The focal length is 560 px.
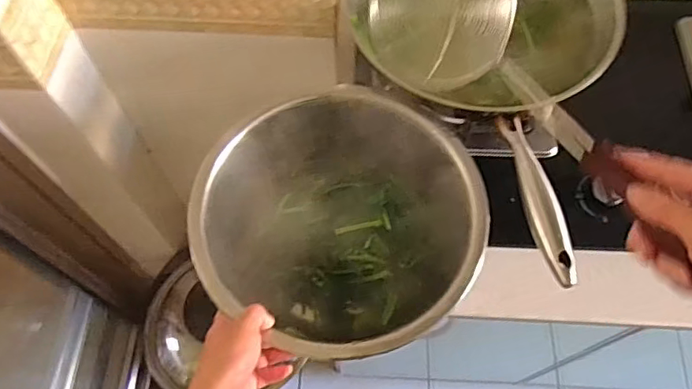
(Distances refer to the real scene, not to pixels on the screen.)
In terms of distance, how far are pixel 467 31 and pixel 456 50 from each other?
0.02m

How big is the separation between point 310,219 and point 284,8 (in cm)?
25.2

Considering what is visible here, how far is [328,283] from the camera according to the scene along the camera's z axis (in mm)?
624

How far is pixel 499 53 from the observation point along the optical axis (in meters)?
0.47

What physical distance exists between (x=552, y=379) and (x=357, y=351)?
3.378 ft

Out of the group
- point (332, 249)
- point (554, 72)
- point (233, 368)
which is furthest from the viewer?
point (554, 72)

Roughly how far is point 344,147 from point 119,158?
41.6 centimetres

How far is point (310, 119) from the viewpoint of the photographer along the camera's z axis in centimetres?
64.5

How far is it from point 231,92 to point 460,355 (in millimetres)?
845

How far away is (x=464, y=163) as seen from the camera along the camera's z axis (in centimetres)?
59.7

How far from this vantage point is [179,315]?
1.08m

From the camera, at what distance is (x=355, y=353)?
0.53 meters

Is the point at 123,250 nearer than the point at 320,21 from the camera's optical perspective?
No

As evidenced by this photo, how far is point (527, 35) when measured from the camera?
67.9cm

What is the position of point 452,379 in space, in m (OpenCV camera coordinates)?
(0.264, 0.460, 1.384)

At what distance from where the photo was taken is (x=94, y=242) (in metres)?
1.02

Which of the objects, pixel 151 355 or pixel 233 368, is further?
pixel 151 355

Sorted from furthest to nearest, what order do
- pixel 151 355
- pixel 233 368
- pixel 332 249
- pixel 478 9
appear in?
pixel 151 355
pixel 332 249
pixel 478 9
pixel 233 368

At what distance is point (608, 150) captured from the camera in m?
0.40

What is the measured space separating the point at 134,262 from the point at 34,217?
33.8 cm

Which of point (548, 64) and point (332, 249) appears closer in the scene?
point (332, 249)

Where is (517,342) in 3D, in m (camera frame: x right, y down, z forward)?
(0.431, 0.372, 1.401)

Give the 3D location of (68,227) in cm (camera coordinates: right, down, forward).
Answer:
(-46.5, 5.6, 93.1)
